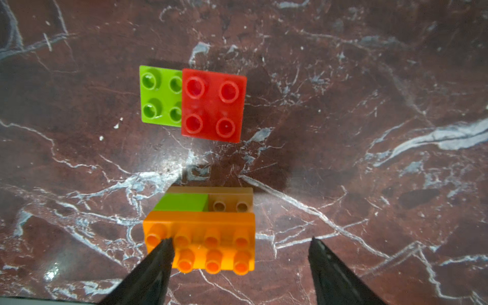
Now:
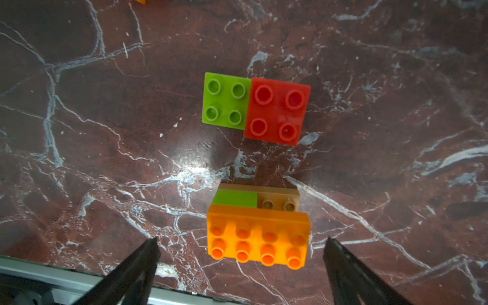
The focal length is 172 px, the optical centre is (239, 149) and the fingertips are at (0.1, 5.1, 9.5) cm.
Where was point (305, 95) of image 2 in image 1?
[239, 87]
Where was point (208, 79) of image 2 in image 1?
[142, 73]
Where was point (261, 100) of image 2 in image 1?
[192, 94]
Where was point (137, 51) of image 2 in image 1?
[61, 43]
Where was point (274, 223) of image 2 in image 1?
[216, 226]
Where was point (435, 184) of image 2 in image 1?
[387, 174]
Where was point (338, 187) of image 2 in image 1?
[295, 183]
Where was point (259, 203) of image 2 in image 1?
[209, 205]
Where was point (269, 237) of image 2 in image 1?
[211, 243]
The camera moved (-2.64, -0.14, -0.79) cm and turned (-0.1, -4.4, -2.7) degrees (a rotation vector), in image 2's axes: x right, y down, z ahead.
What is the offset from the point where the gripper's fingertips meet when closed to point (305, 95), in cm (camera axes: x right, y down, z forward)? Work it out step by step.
Match in image 1: (239, 87)
Lens distortion: small
Corrected for the turn = (239, 87) rotated by (0.1, 4.4, 2.7) degrees = (255, 87)
Disparity in x = 255 - 305 = -50 px
Pixels from centre = 255 - 239 = 16 px
Depth = (focal length * move right - pixels from centre * move ahead) / disparity = (172 * (-2.64) - 16 * (-0.79)) / (-50) = (-454.08 - (-12.64)) / (-50) = -441.44 / (-50) = 8.8 cm
Right of the camera ~ 3.4 cm
Down from the camera ~ -2.6 cm
Offset = (right, down, depth) - fingertips = (3.4, -2.6, 8.8) - (0.1, 5.1, 9.5) = (3.3, -7.7, -0.7) cm
Between the fingers? no
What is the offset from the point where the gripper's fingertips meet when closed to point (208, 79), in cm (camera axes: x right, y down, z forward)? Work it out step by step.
Match in image 1: (142, 73)
Lens distortion: small
Corrected for the turn = (142, 73) rotated by (0.1, 4.4, 2.7) degrees = (162, 72)
Disparity in x = 162 - 208 = -46 px
Pixels from centre = 162 - 239 = -77 px
Depth = (focal length * move right - pixels from centre * move ahead) / disparity = (172 * (-2.64) - (-77) * (-0.79)) / (-46) = (-454.08 - 60.83) / (-46) = -514.91 / (-46) = 11.2 cm
Right of the camera ~ -2.1 cm
Down from the camera ~ -4.3 cm
Offset = (right, down, depth) - fingertips = (-2.1, -4.3, 11.2) - (0.1, 5.1, 9.5) = (-2.2, -9.4, 1.7) cm
Between the fingers? no
